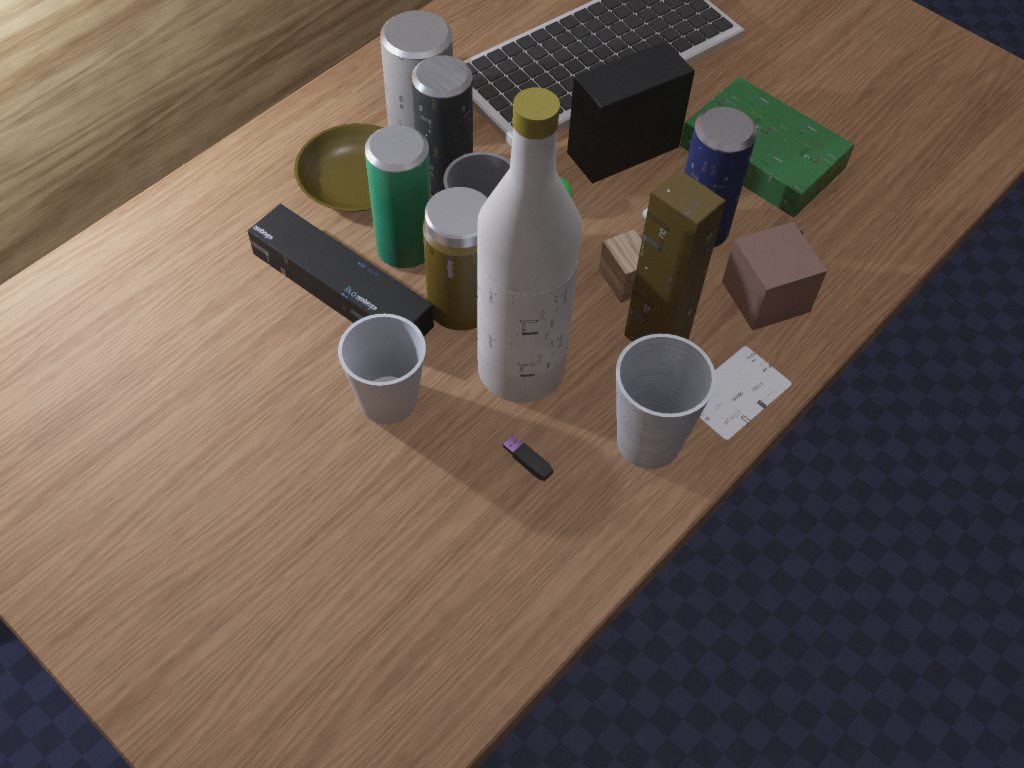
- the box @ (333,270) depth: 38.8 inches
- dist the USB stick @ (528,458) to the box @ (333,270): 9.6 inches
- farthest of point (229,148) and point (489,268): point (229,148)
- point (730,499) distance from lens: 73.6 inches
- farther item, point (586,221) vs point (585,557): point (586,221)
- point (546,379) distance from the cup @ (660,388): 3.7 inches
